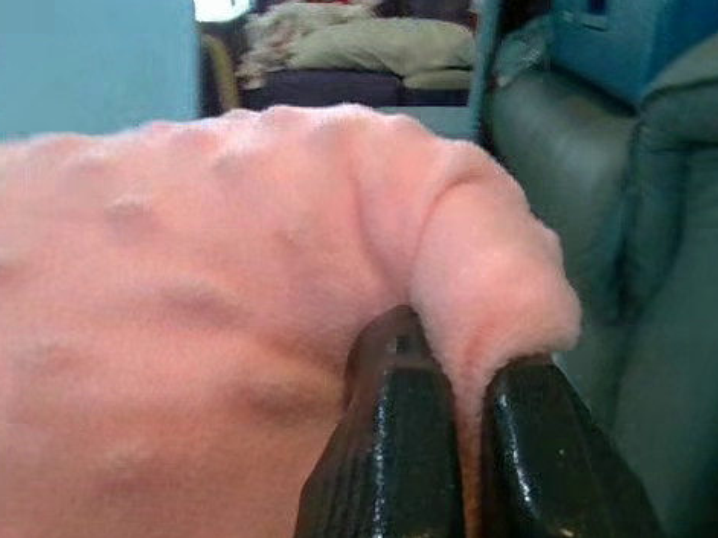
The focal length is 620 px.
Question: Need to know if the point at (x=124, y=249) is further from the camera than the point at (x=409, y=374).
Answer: Yep.

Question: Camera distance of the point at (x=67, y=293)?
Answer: Approx. 105 millimetres.

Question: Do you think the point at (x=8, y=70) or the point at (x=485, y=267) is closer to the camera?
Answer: The point at (x=485, y=267).

